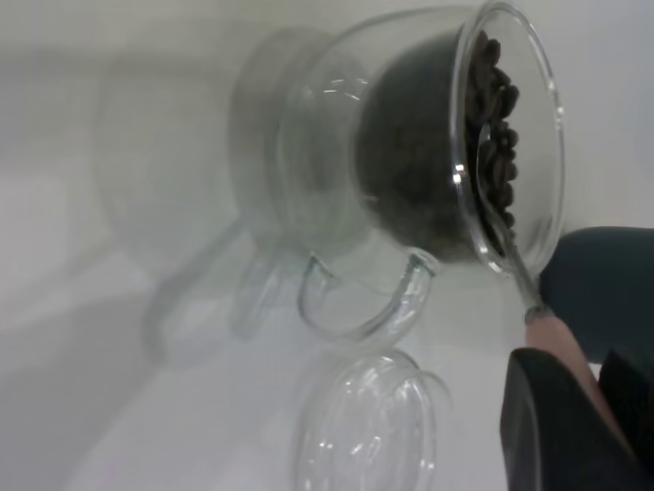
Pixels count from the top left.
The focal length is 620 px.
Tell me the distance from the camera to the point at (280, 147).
Roughly 23.4 cm from the viewpoint.
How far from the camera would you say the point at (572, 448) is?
Its depth is about 8.3 cm.
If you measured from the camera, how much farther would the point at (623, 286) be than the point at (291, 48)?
Around 14.5 cm deeper.
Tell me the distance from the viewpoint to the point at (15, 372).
Somewhere near 15.8 cm.
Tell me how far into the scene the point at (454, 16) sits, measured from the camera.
Depth: 34.5 cm.
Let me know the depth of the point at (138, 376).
I'd estimate 18.6 cm.
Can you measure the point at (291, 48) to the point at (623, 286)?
26.2 cm
